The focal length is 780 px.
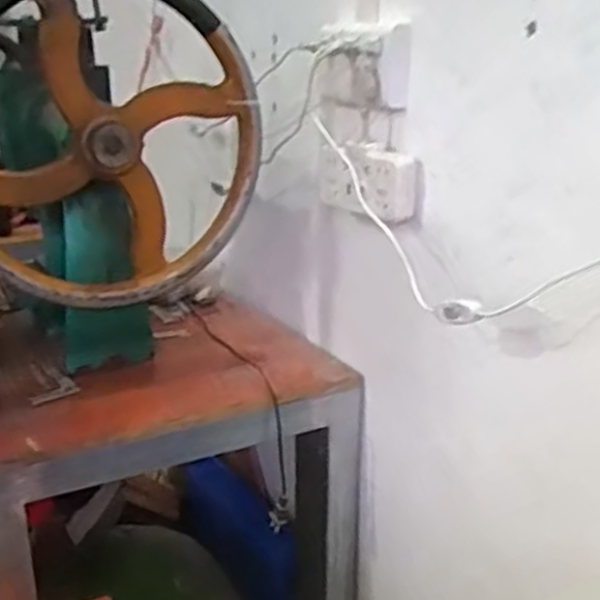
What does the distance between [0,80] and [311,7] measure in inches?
20.93

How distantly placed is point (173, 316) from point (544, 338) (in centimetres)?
71.0

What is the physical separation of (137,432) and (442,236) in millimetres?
418

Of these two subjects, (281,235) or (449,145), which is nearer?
(449,145)

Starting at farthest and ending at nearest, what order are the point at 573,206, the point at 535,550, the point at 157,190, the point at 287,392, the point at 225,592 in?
the point at 225,592 → the point at 287,392 → the point at 157,190 → the point at 535,550 → the point at 573,206

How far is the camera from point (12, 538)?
0.89 meters

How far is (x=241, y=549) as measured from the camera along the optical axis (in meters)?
1.29

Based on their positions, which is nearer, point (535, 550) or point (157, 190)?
point (535, 550)

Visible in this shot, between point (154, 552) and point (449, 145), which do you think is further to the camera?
point (154, 552)

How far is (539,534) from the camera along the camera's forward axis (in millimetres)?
827

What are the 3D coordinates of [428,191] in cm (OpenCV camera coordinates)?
(14.2, -11.9, 87.0)

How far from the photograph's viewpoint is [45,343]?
3.913 ft

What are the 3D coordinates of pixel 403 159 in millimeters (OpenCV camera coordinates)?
(117, -158, 888)

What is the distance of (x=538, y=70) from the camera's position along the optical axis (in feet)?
2.38

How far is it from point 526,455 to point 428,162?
0.33m

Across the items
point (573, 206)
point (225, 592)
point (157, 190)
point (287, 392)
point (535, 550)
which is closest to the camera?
point (573, 206)

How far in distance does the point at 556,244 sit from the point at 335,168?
0.30 metres

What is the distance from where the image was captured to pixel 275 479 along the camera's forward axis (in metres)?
1.01

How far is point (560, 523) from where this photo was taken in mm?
797

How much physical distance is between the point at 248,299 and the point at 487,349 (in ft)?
1.97

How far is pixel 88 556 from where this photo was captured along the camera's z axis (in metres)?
1.38

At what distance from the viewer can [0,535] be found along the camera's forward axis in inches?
34.47

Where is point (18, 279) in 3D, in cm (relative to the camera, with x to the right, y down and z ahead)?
(-32.6, -2.3, 89.4)
